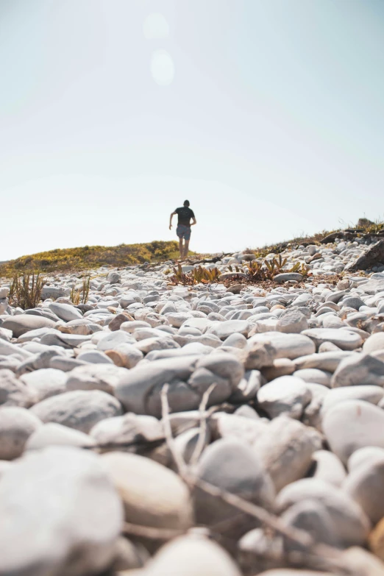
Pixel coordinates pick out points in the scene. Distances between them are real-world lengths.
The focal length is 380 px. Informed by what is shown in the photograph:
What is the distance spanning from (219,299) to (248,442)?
347cm

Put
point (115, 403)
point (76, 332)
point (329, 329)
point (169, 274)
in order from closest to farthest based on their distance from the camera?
point (115, 403) < point (329, 329) < point (76, 332) < point (169, 274)

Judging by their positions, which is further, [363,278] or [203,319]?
[363,278]

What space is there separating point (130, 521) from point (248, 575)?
0.28 meters

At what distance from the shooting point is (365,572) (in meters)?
0.77

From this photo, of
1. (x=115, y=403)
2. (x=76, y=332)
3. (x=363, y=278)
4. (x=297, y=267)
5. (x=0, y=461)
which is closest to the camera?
(x=0, y=461)

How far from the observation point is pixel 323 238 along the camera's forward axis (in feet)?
36.3

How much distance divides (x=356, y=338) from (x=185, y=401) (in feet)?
4.22

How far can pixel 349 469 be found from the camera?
1.11 meters

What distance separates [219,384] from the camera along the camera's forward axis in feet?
4.76

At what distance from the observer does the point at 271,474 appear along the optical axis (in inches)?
42.0

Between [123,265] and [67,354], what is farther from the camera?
[123,265]

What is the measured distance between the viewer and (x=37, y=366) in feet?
6.23

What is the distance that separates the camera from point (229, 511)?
910mm

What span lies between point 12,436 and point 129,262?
1457 cm

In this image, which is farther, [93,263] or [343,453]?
[93,263]

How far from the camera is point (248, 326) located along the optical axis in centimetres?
274

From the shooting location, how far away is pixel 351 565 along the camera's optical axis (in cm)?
75

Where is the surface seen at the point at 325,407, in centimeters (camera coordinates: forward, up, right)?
(143, -45, 50)

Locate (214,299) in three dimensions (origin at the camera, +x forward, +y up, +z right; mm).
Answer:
(4926, -142, 290)

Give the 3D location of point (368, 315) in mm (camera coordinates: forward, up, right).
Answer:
(2848, -209, 1314)

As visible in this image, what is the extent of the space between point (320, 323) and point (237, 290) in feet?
8.76

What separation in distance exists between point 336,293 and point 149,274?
6744 millimetres
